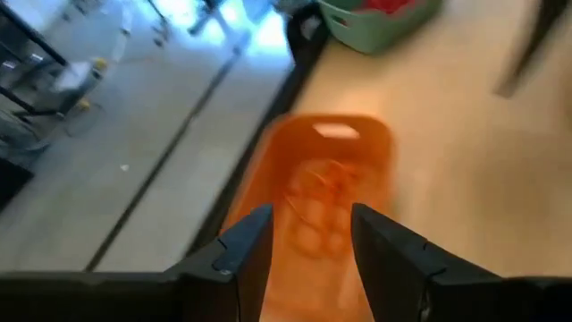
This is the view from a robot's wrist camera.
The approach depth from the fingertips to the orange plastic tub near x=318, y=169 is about 14.6 centimeters.
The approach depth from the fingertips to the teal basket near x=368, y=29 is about 25.1 centimeters.
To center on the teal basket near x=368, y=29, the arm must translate right.
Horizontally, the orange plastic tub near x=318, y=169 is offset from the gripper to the right.
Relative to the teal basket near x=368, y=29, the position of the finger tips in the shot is lower.
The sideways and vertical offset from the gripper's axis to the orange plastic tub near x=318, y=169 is 1.6 centimeters to the right and 3.8 centimeters down.
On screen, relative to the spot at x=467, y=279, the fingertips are higher.
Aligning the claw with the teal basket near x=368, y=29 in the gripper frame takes 7.7 centimeters to the right and 8.6 centimeters up.
